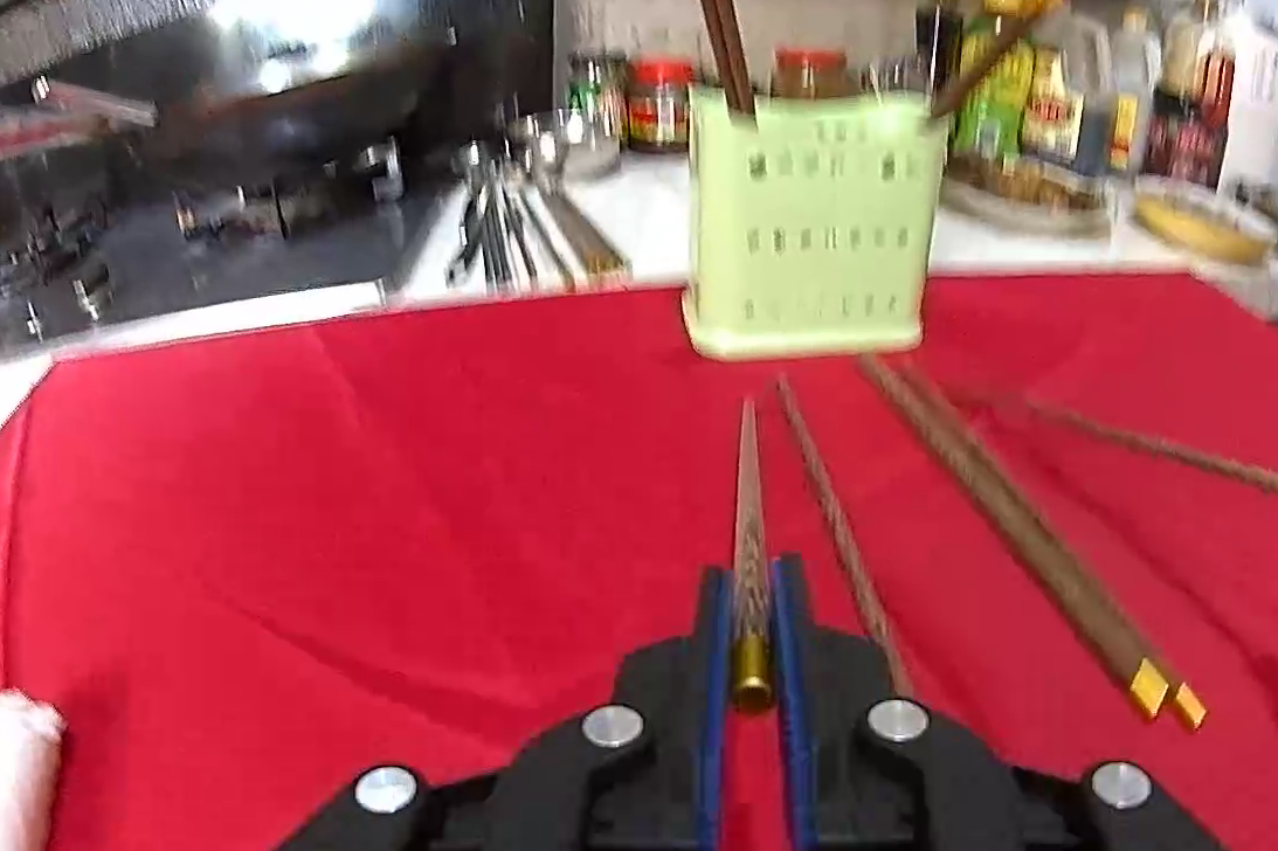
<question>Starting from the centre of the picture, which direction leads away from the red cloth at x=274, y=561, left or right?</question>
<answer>right</answer>
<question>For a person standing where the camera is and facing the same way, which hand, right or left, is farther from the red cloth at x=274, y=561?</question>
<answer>right</answer>
